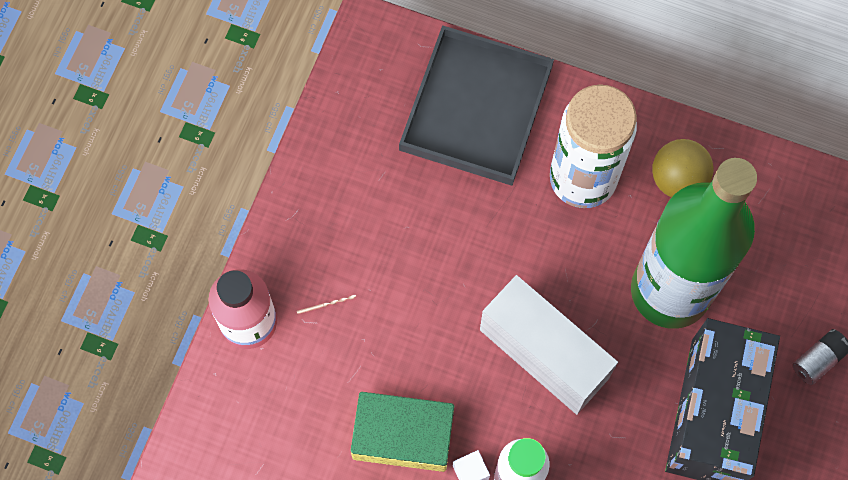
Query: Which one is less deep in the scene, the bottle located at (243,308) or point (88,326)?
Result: The bottle located at (243,308)
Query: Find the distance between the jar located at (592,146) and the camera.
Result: 127 cm
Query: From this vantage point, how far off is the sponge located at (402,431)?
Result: 131 cm
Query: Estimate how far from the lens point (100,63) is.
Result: 237 cm
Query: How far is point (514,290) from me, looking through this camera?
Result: 132 cm
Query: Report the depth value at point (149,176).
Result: 231 cm
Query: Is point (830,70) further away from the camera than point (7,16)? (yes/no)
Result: No
